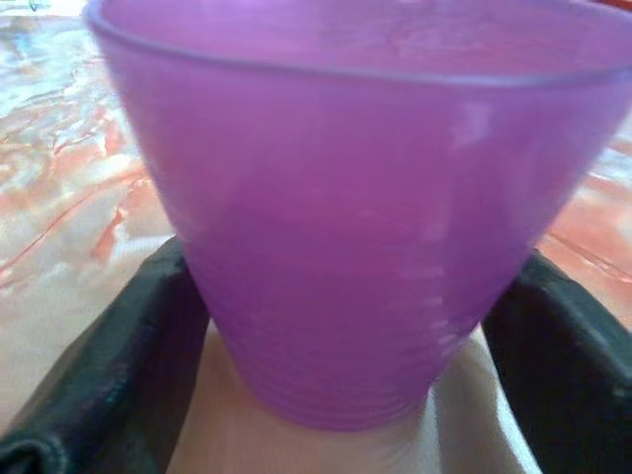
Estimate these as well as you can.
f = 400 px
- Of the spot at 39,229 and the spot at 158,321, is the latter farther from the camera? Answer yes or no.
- no
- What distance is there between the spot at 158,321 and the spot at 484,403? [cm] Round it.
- about 7 cm
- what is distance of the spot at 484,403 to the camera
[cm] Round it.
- about 9 cm
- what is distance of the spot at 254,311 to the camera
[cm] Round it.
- about 7 cm
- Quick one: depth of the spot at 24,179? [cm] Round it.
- about 17 cm
